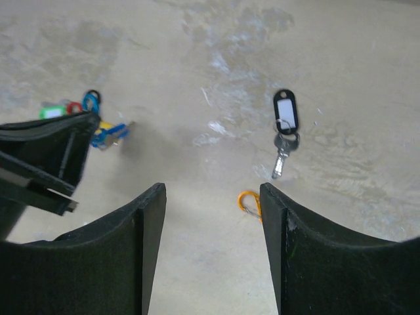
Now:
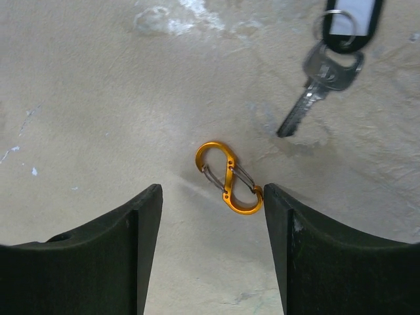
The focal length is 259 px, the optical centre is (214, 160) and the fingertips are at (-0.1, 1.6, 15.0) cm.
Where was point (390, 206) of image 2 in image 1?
[343, 201]
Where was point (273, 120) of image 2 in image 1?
[268, 171]
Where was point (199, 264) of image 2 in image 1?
[247, 280]
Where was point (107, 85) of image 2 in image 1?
[180, 174]
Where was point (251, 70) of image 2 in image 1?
[251, 151]
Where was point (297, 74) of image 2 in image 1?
[273, 148]
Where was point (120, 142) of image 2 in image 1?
[190, 201]
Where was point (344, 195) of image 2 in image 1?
[316, 201]
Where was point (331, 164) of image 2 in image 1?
[303, 186]
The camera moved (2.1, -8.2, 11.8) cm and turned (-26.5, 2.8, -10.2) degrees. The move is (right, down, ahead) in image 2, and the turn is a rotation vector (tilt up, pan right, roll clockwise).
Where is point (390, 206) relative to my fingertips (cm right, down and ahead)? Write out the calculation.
Match in image 1: (343, 201)
Lens distortion: small
Corrected for the turn = (343, 201) rotated by (26.5, -2.8, 10.2) degrees = (331, 101)
Disparity in y = 101 - 206 = -105 px
Pixels from centre = 101 - 160 = -59 px
Depth = (focal length · move down - pixels from centre · move ahead) / disparity = (259 · (-8.2) - (-59) · 11.8) / (-105) = (-2123.8 - (-696.2)) / (-105) = -1427.6 / (-105) = 13.6 cm
Right of the camera = (x - centre x) · depth / focal length = (390 - 214) · 13.6 / 259 = 9.2 cm
Down from the camera = (y - centre y) · depth / focal length = (206 - 160) · 13.6 / 259 = 2.4 cm
From the fingertips = (right, down, depth) - fingertips = (9.2, 2.4, 13.6) - (-0.1, 1.6, 15.0) = (9.3, 0.8, -1.4) cm
Would closing now pinch that exact spot? no
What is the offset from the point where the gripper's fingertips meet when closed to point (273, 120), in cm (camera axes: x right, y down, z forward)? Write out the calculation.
Match in image 1: (268, 171)
Lens distortion: small
Corrected for the turn = (268, 171) rotated by (26.5, -2.8, 10.2) degrees = (267, 55)
Disparity in y = 55 - 120 = -65 px
Pixels from centre = 55 - 160 = -105 px
Depth = (focal length · move down - pixels from centre · move ahead) / disparity = (259 · (-8.2) - (-105) · 11.8) / (-65) = (-2123.8 - (-1239)) / (-65) = -884.8 / (-65) = 13.6 cm
Right of the camera = (x - centre x) · depth / focal length = (273 - 214) · 13.6 / 259 = 3.1 cm
Down from the camera = (y - centre y) · depth / focal length = (120 - 160) · 13.6 / 259 = -2.1 cm
From the fingertips = (right, down, depth) - fingertips = (3.1, -2.1, 13.6) - (-0.1, 1.6, 15.0) = (3.2, -3.7, -1.4) cm
Would closing now pinch that exact spot? no
